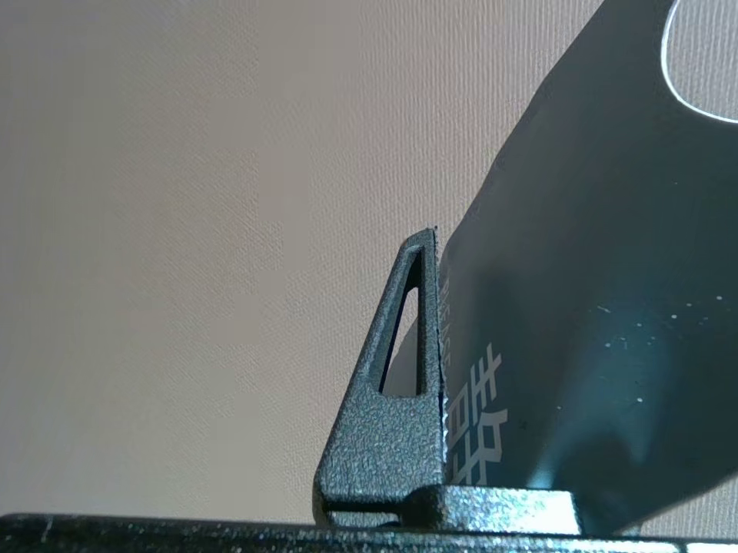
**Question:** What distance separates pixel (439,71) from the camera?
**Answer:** roughly 15.2 centimetres

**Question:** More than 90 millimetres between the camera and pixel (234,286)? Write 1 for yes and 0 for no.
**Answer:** 1

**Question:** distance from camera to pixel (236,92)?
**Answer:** roughly 19.1 centimetres

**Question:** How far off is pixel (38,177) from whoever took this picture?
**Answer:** roughly 25.9 centimetres

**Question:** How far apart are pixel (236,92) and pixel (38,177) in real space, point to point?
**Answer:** roughly 13.5 centimetres

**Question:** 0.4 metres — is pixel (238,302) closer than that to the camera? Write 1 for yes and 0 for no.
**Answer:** 1

